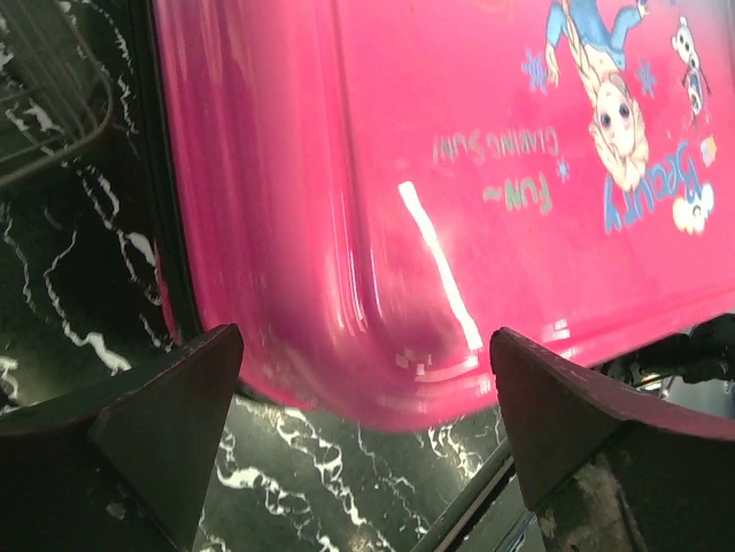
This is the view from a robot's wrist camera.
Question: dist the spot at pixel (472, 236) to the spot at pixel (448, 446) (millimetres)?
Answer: roughly 354mm

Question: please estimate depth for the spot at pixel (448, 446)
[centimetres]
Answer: I'd say 46.3cm.

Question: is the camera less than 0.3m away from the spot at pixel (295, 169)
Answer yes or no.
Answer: Yes

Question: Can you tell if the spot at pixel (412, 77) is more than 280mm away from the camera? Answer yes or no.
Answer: No

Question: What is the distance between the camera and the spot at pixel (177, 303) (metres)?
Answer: Close to 0.217m.

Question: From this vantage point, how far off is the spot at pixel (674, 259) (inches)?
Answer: About 10.0in.

